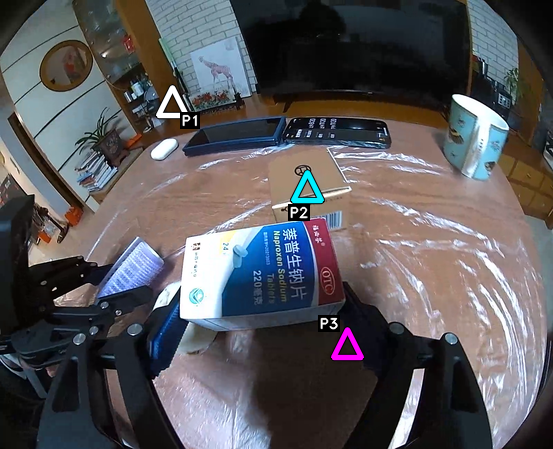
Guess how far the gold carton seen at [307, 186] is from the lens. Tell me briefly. Somewhere near 143 millimeters.
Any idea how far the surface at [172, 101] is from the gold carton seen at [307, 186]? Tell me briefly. They're about 1742 millimeters apart.
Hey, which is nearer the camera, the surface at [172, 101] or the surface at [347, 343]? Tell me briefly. Closer: the surface at [347, 343]
